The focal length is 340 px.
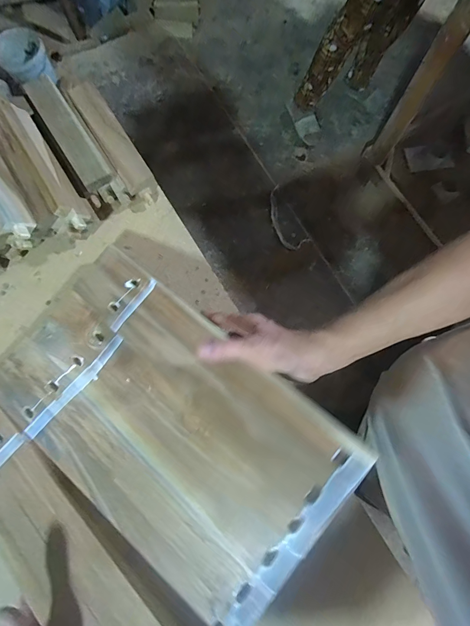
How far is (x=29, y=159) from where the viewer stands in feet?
1.54

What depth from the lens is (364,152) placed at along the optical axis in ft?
4.60

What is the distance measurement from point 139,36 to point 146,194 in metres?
1.61

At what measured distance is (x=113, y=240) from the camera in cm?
57.2

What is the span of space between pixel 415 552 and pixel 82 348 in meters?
0.43

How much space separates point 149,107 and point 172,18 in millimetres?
516

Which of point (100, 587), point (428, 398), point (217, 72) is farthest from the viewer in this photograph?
point (217, 72)

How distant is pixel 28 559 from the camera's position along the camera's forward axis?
37.3 cm

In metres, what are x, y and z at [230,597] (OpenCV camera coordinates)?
(-0.005, 0.303, 0.362)

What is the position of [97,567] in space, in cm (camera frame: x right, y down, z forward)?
(-14.8, 27.4, 36.7)

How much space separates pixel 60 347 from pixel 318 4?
222.7cm

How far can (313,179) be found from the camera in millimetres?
1522

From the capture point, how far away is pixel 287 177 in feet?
4.95

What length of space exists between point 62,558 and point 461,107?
195.2 centimetres

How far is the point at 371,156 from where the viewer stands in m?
1.39

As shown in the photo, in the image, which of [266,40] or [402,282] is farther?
[266,40]

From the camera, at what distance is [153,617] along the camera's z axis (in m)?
0.35

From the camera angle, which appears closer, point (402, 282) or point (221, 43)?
point (402, 282)

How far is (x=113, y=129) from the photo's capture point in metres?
0.56

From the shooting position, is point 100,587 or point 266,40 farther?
point 266,40

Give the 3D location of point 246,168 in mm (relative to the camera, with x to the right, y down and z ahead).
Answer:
(54, -651, 1533)

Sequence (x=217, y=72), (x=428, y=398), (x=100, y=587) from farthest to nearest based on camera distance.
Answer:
(x=217, y=72)
(x=100, y=587)
(x=428, y=398)

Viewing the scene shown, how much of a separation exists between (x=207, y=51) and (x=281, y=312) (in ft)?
4.37
